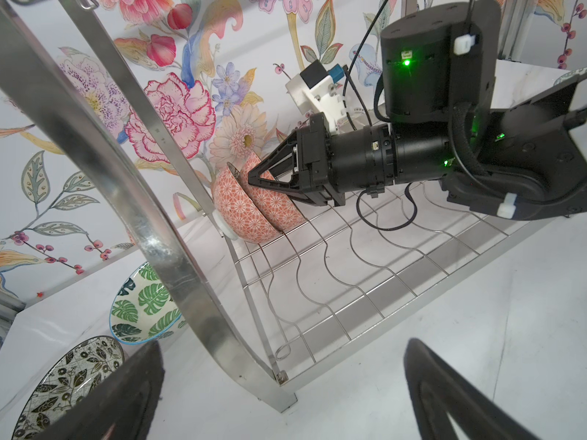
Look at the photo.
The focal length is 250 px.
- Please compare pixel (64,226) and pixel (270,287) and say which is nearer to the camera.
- pixel (270,287)
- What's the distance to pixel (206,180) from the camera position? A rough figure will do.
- roughly 503 mm
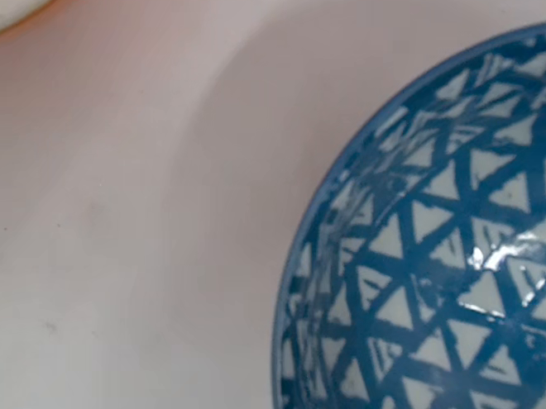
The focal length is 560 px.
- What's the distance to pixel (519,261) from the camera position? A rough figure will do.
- roughly 154 mm
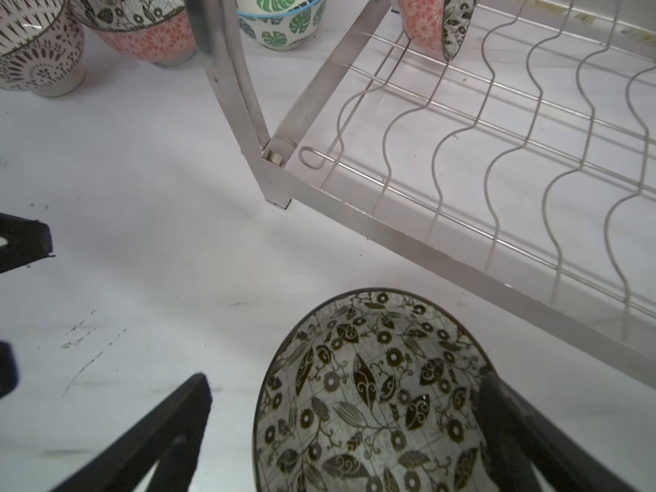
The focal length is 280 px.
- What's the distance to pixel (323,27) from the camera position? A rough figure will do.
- roughly 291 mm
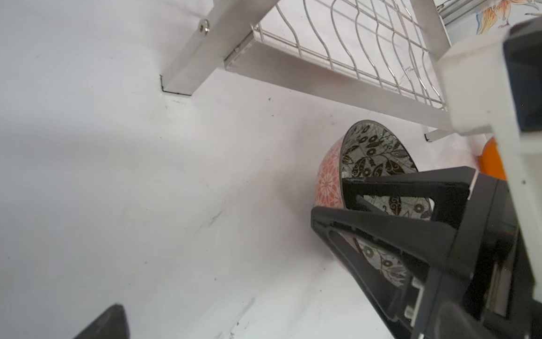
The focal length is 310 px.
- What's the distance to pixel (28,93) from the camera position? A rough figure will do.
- roughly 152 mm
